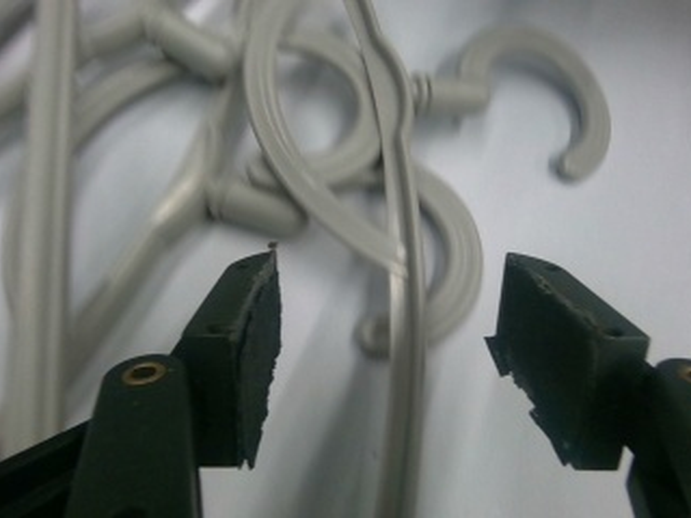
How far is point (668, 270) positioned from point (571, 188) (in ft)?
0.14

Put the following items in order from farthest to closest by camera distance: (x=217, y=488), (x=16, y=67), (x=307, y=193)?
(x=16, y=67) → (x=307, y=193) → (x=217, y=488)

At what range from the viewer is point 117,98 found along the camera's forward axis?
154 mm

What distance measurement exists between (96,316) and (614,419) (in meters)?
0.12

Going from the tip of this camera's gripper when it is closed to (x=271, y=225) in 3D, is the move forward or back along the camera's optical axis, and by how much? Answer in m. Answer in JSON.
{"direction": "forward", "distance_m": 0.025}

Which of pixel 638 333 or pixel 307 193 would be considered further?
pixel 307 193

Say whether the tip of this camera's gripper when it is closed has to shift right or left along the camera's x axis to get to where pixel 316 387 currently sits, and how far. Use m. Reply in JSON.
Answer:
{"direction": "left", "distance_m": 0.019}

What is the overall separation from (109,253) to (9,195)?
1.45 inches

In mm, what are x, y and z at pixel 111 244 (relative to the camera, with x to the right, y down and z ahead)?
(-69, -4, 137)

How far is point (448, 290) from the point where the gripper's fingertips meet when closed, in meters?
0.03

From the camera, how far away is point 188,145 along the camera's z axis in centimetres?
15.5

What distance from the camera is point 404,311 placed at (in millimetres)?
132

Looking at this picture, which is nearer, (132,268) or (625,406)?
(625,406)

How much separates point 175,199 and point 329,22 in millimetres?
104

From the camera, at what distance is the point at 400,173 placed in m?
0.15

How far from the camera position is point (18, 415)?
110 mm

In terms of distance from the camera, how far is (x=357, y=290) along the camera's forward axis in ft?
0.45

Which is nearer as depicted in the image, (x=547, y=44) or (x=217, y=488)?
(x=217, y=488)

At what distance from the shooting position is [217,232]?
14.2 cm

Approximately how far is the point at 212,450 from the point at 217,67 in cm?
12.1

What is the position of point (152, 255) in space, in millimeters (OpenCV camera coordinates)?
(-55, -1, 133)

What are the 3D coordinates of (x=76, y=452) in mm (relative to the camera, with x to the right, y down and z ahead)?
(-37, 27, 64)

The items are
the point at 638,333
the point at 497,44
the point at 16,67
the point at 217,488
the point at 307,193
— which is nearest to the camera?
the point at 638,333

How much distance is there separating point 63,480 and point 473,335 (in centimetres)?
10.5

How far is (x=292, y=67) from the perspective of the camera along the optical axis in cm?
17.8

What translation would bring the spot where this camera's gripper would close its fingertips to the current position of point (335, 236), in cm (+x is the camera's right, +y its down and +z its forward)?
(-1.4, -1.3, 2.5)

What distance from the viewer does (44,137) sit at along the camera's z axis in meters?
0.14
